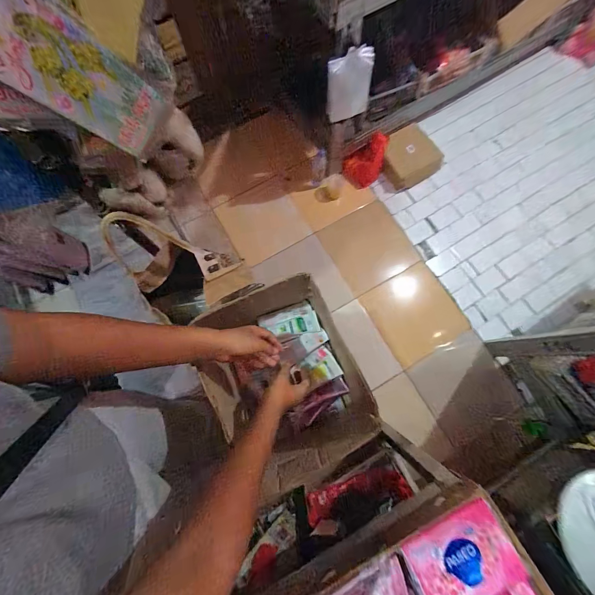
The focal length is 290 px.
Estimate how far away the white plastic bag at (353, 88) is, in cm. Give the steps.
Edges: (351, 47), (349, 119)
Actual size ≈ 26.1 cm
Size in the image = √((351 − 349)² + (119 − 47)²) = 72 px
Distance from the camera = focal length × actual size / size in the image = 290 × 26.1 / 72 = 105.1 cm
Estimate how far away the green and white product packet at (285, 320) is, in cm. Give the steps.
Edges: (258, 325), (312, 307)
Actual size ≈ 16.1 cm
Size in the image = √((312 − 258)² + (325 − 307)²) = 57 px
Distance from the camera = focal length × actual size / size in the image = 290 × 16.1 / 57 = 81.9 cm
